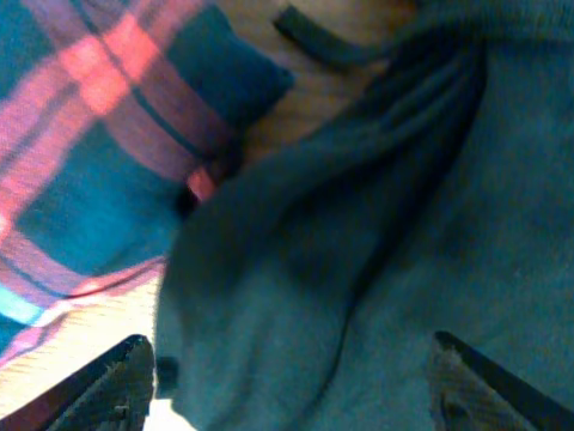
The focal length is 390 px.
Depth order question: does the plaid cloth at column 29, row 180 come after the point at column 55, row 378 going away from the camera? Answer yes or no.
No.
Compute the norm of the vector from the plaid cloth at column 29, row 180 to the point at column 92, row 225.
2.6 centimeters.
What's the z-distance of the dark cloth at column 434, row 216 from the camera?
11.7 centimeters.
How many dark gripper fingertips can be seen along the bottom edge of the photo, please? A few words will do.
Two gripper fingertips
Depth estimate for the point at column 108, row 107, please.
12.5 centimeters.
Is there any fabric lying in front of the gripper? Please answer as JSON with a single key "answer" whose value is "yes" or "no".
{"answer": "yes"}
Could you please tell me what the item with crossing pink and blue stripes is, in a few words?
A plaid cloth or garment
